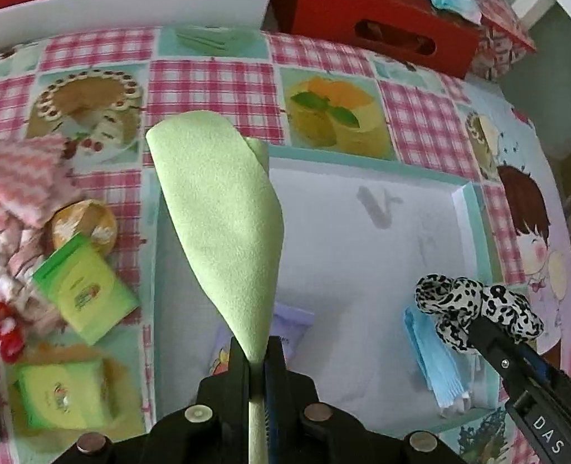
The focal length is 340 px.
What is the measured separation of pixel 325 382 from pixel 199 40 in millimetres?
343

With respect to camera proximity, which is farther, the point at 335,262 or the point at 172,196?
the point at 335,262

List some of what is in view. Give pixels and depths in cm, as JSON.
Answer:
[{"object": "green cloth", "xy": [221, 216], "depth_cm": 10.1}, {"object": "white tray", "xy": [464, 205], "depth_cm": 32.2}]

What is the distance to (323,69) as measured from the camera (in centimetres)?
34.2

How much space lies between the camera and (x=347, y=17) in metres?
0.402

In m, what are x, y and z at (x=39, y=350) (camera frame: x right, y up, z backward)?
(-0.178, -0.084, -0.190)

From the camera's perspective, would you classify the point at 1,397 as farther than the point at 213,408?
Yes

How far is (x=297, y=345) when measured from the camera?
223 mm

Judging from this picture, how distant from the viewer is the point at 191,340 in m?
0.223

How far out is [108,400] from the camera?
0.641ft

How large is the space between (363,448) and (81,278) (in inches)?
7.61

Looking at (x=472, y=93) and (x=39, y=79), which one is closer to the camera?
(x=39, y=79)

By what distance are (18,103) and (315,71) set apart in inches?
12.02

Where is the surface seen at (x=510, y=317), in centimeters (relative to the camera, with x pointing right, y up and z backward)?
(13.5, -4.7, -16.7)

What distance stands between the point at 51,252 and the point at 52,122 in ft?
0.422

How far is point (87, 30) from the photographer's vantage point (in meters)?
0.305

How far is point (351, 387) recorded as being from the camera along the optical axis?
24.4 cm

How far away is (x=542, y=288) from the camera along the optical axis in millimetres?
340
